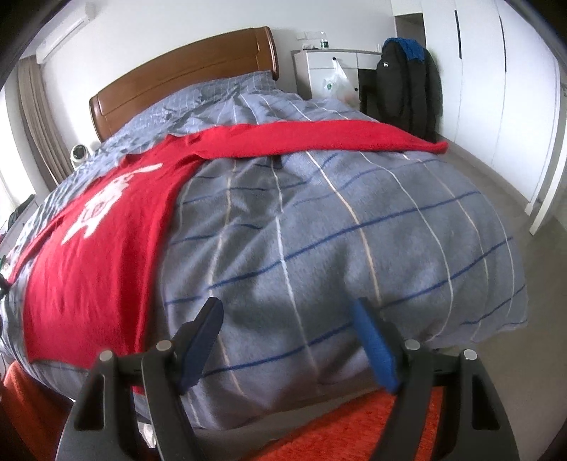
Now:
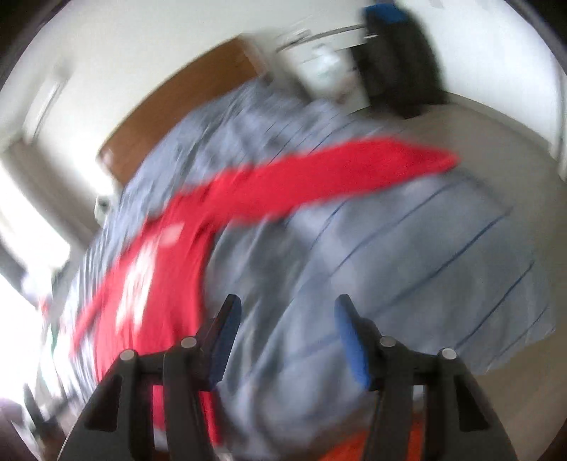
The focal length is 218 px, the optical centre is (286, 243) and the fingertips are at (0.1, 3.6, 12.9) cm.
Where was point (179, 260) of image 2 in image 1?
[151, 184]
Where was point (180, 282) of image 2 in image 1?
[147, 200]
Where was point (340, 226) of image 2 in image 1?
[337, 164]
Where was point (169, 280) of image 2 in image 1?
[135, 199]
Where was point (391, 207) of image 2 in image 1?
[386, 162]
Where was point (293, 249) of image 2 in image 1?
[282, 182]
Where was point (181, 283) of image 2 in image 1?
[149, 200]
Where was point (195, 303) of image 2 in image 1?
[161, 215]
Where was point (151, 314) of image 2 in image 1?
[107, 226]
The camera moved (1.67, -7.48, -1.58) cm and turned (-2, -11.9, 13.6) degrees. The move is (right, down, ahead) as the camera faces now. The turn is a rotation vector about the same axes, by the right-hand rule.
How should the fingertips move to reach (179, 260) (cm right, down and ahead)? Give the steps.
Match in image 1: (151, 184)
Lens distortion: too large to triangulate
Depth: about 29.1 cm
Right of the camera: about -15.8 cm
Down from the camera: about 2.5 cm
From the fingertips = (right, down, depth) - fingertips = (-15.8, 2.5, 29.1) - (0.1, 3.6, 12.9) = (-15.9, -1.1, 16.2) cm
Between the fingers? no
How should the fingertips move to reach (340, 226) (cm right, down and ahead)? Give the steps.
Match in image 1: (337, 164)
Lens distortion: small
Without the rotation = (337, 164) rotated by (2, 11.9, -13.6) degrees = (365, 134)
Shift in y = 134 - 226 = -92 px
Pixels from centre = 134 - 243 = -109 px
Depth = (focal length * move down - pixels from centre * move ahead) / shift = (218 * (-7.48) - (-109) * (-1.58)) / (-92) = (-1630.64 - 172.22) / (-92) = -1802.86 / (-92) = 19.6 cm
Right of the camera = (x - centre x) * depth / focal length = (340 - 286) * 19.6 / 218 = 4.9 cm
Down from the camera = (y - centre y) * depth / focal length = (226 - 243) * 19.6 / 218 = -1.5 cm
From the fingertips = (right, down, depth) - fingertips = (4.9, -1.5, 19.6) - (0.1, 3.6, 12.9) = (4.8, -5.1, 6.7) cm
Between the fingers? no
